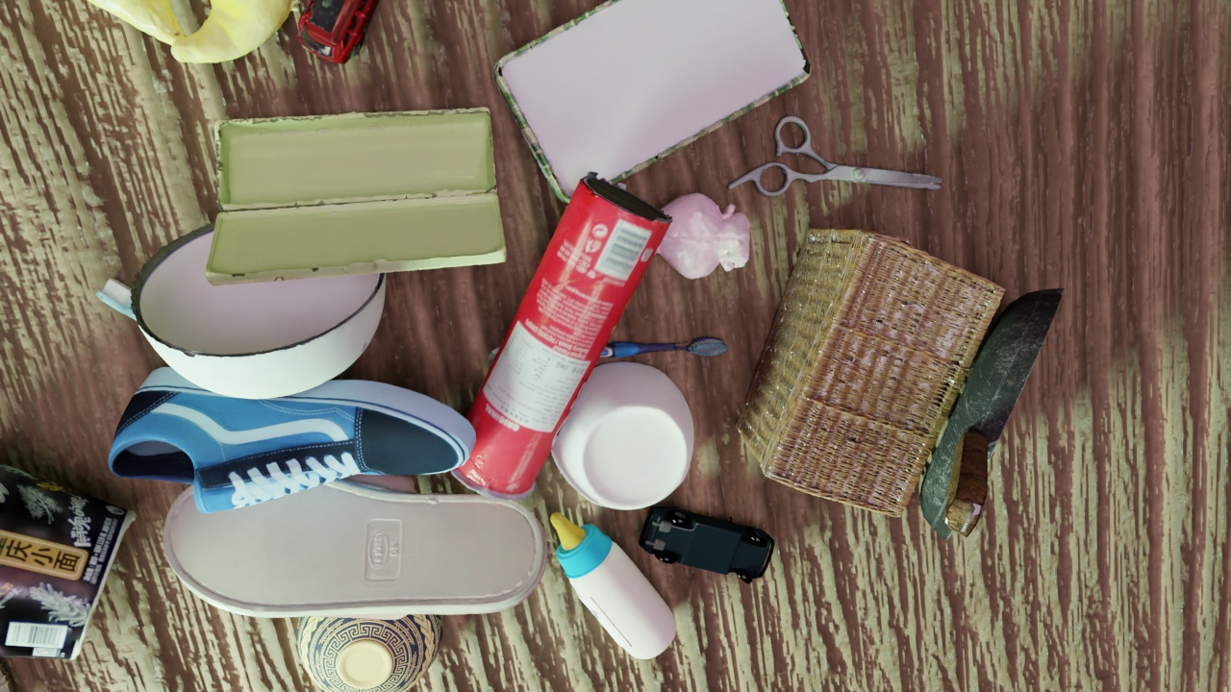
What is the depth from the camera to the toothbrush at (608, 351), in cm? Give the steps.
Edges: (491, 350), (727, 347)
Physical size across the view ≈ 18.3 cm
Size in pixels = √((727 - 491)² + (350 - 347)²) = 236 px
Focal length ≈ 880 px
Depth = focal length × physical size / size in pixels = 880 × 18.3 / 236 = 68.2 cm
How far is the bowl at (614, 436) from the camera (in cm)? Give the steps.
Edges: (623, 362), (623, 510)
Physical size across the view ≈ 11.4 cm
Size in pixels = 510 - 362 = 148 px
Depth = focal length × physical size / size in pixels = 880 × 11.4 / 148 = 67.8 cm
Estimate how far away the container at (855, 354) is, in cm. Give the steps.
Edges: (913, 246), (803, 493)
Physical size across the view ≈ 20.4 cm
Size in pixels = √((913 - 803)² + (493 - 246)²) = 270 px
Depth = focal length × physical size / size in pixels = 880 × 20.4 / 270 = 66.5 cm
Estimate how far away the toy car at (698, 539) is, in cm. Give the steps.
Edges: (642, 527), (770, 559)
Physical size across the view ≈ 10.9 cm
Size in pixels = √((770 - 642)² + (559 - 527)²) = 132 px
Depth = focal length × physical size / size in pixels = 880 × 10.9 / 132 = 72.7 cm
